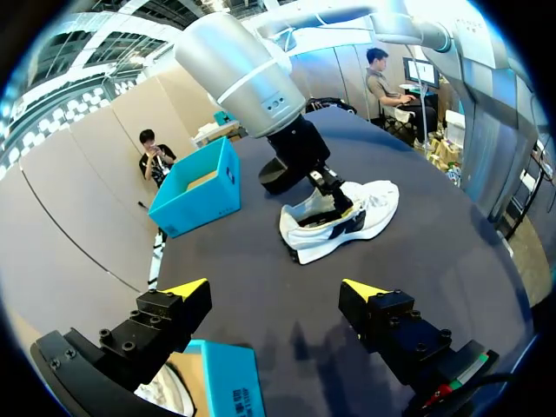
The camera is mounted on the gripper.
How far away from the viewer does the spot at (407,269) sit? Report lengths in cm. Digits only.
27.8
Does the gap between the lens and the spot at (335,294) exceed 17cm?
Yes.
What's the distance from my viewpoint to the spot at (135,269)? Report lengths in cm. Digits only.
137.0
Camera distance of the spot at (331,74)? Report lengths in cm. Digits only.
168.9
